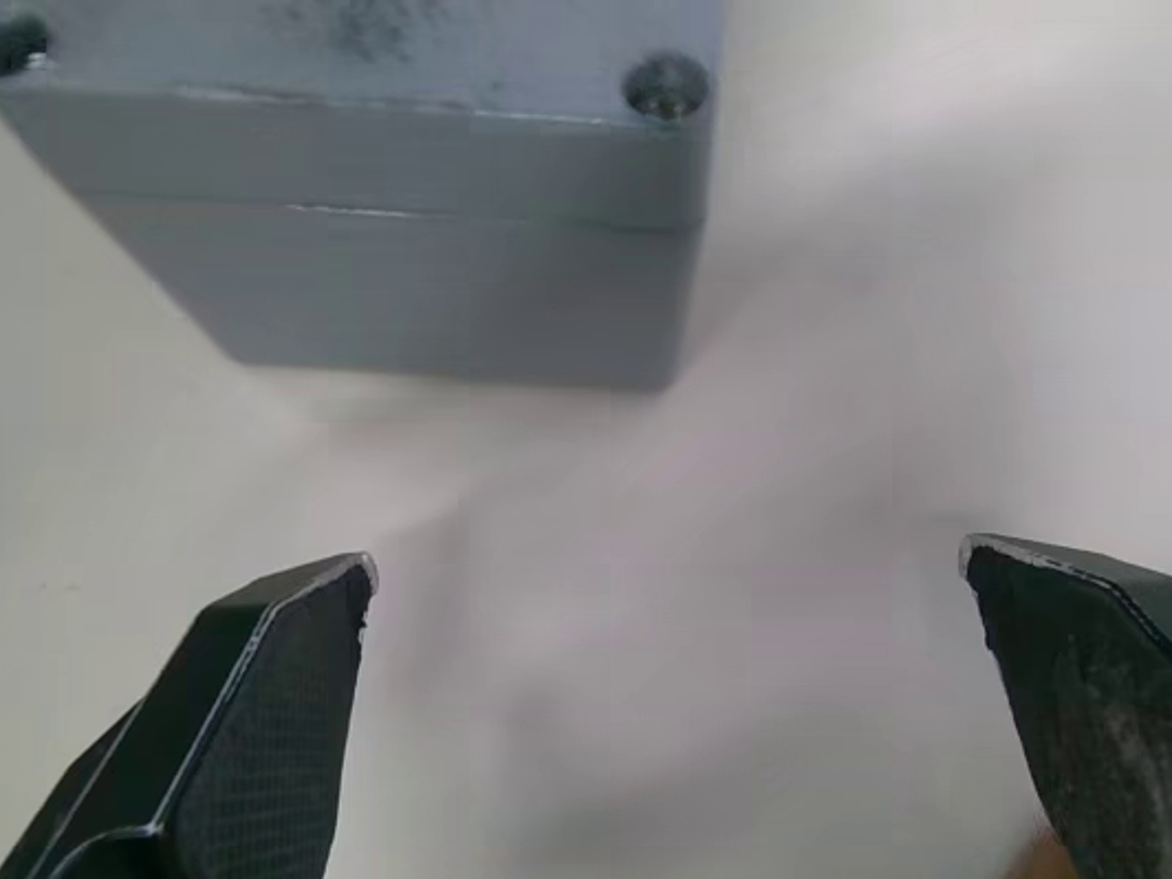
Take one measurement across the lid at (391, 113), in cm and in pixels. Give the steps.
Actual span ≈ 6.5 cm
Edges: (7, 113), (710, 113)
Span in the image = 710 - 7 = 703 px
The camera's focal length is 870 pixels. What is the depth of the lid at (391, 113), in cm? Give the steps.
Distance = focal length * actual span / span in the image = 870 * 6.5 / 703 = 8.0 cm
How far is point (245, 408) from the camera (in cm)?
12.8
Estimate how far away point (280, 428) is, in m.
0.13
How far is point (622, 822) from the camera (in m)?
0.11
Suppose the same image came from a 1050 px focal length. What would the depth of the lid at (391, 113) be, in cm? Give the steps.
Distance = focal length * actual span / span in the image = 1050 * 6.5 / 703 = 9.7 cm
